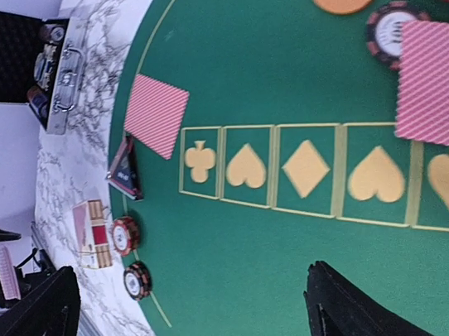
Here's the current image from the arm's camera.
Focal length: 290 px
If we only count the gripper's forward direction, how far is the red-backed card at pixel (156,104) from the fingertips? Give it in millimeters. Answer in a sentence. In the pointing direction, the distance still to close between the jaws and the red-backed card at pixel (156,104) is 201 mm.
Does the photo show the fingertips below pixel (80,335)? No.
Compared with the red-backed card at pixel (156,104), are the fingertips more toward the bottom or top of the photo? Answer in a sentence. The fingertips are closer to the bottom edge than the red-backed card at pixel (156,104).
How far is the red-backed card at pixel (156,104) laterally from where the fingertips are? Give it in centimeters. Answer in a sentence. Laterally, the red-backed card at pixel (156,104) lies away from the gripper tips by 3.3 cm to the left.
